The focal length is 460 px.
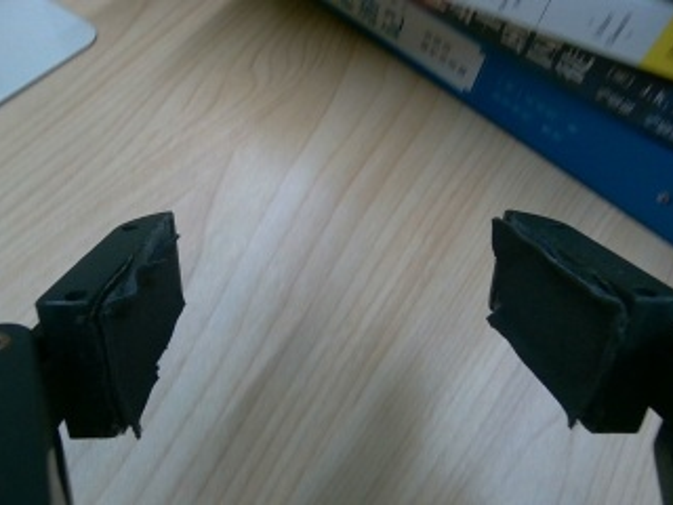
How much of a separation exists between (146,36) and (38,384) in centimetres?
18.3

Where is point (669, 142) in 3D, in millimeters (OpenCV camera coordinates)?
(95, -32, 136)

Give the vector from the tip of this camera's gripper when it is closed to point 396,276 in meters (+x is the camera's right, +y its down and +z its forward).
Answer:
(0.016, 0.001, 0.032)

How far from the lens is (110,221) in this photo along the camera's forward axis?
5.83 inches

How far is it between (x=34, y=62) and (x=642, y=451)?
0.832ft

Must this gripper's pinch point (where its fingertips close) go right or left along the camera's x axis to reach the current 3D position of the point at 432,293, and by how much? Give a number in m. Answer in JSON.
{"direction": "right", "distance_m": 0.026}

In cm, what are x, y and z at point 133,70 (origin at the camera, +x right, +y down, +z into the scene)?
(-8.5, -7.6, 18.4)

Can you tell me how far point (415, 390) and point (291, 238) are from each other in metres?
0.060

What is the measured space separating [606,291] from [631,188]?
99 mm

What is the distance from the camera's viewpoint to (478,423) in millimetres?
125

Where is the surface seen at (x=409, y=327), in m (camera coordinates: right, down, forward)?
(0.021, 0.022, 0.137)

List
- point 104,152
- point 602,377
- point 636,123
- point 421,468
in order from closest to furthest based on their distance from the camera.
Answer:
point 602,377
point 421,468
point 636,123
point 104,152

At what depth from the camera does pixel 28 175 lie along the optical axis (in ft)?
0.510

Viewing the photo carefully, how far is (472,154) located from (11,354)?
0.154 metres

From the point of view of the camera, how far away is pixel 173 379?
125 millimetres

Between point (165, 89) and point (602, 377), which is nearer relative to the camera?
point (602, 377)

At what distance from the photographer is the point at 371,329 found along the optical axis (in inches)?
5.34

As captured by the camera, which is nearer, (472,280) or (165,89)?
(472,280)

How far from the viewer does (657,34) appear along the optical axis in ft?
0.397

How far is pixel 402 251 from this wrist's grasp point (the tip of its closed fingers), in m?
0.041

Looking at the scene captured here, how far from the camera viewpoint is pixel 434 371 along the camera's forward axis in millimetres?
131

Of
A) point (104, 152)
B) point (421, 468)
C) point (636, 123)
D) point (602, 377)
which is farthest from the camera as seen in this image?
point (104, 152)

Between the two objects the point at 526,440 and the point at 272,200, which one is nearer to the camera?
the point at 526,440

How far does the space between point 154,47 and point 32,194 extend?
84 mm

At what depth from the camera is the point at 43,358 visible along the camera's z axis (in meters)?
0.066

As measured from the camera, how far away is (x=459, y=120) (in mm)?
179

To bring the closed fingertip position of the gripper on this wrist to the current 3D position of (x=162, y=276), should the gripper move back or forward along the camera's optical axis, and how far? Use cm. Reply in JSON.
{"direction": "back", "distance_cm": 2.4}
